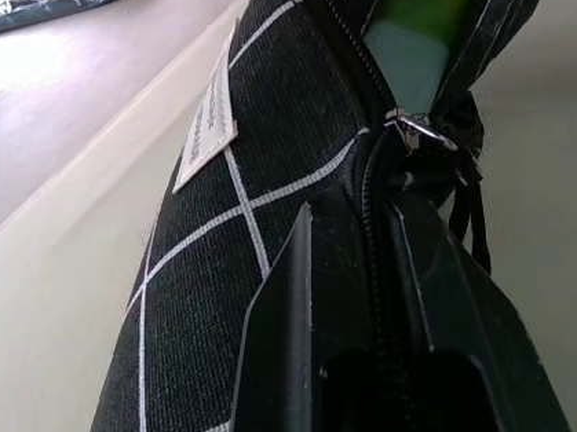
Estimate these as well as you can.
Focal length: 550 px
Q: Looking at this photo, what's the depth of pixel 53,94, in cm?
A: 32.9 centimeters
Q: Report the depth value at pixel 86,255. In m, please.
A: 0.194 meters
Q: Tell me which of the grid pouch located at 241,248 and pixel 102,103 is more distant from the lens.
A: Pixel 102,103
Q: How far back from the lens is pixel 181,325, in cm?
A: 10.5 centimeters
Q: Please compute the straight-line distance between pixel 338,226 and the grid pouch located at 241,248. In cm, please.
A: 4.3 centimeters
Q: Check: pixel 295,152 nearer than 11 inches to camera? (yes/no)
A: Yes
